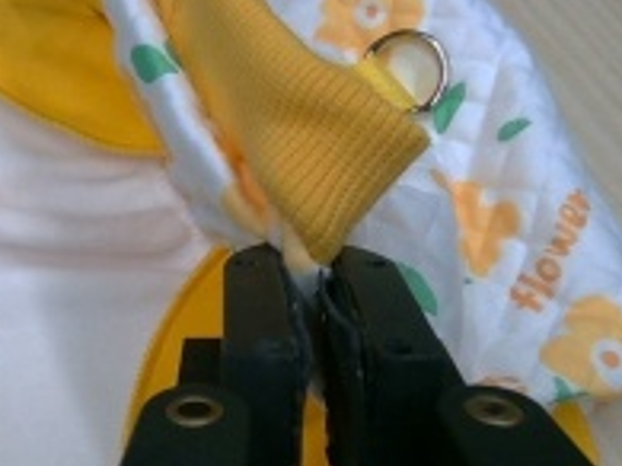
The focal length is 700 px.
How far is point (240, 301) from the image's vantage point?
8.5 centimetres

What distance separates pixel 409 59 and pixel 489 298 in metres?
0.070

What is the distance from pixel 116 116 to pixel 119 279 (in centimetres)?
5.3

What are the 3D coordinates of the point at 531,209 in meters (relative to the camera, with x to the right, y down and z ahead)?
(0.051, -0.005, 0.167)

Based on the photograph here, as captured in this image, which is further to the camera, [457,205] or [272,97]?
[457,205]

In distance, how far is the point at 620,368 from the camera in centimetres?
14.6

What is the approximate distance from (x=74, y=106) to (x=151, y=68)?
106 millimetres

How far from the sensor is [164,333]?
176mm

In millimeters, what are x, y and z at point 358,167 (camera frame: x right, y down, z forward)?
(6, -9, 94)

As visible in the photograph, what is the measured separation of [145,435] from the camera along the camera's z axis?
6.3 centimetres

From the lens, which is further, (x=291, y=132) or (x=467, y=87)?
(x=467, y=87)

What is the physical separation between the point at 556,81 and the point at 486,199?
0.280ft

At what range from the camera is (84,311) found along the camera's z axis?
178 mm

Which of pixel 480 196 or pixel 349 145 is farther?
pixel 480 196

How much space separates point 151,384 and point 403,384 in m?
0.110

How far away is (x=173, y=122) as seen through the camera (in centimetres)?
10.6

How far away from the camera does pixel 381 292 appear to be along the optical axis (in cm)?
8.7

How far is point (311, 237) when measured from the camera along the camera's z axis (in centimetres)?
9.6

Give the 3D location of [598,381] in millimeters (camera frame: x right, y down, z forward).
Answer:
(57, 30, 144)

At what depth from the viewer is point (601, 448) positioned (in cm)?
18.2
